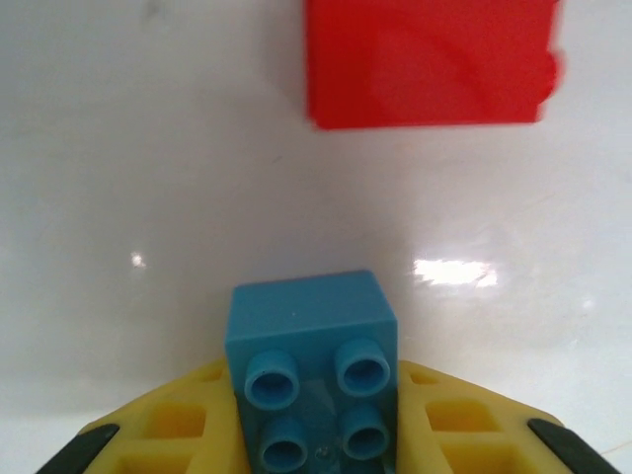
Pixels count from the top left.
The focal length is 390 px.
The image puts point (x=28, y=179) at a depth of 7.3 cm.
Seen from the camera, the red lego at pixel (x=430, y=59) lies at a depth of 5.9 cm.
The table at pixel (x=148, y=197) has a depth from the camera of 7.7 cm.
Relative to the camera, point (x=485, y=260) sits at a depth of 9.1 cm.
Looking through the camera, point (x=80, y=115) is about 7.0 cm away.
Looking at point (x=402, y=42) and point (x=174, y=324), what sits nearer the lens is point (x=402, y=42).
